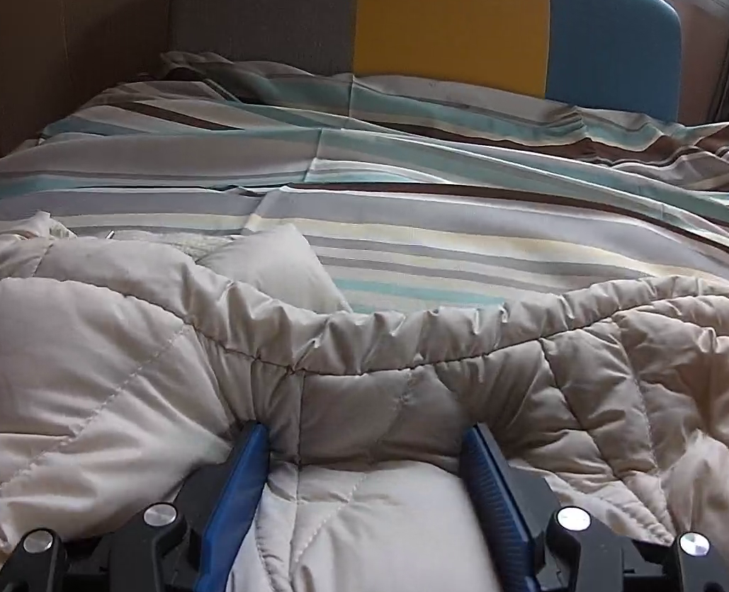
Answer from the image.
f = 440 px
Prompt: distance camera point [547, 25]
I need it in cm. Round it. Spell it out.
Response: seventy centimetres

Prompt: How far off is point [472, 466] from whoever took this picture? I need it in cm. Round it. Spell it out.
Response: nine centimetres

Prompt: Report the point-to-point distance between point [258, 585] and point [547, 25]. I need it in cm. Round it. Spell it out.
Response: ninety-five centimetres

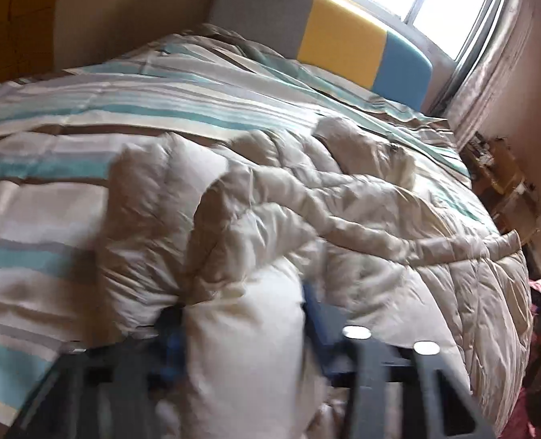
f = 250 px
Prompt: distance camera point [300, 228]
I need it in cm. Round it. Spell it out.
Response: thirteen centimetres

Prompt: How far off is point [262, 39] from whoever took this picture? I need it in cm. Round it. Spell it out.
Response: seventy-seven centimetres

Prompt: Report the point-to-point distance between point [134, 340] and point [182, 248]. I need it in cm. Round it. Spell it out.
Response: six centimetres

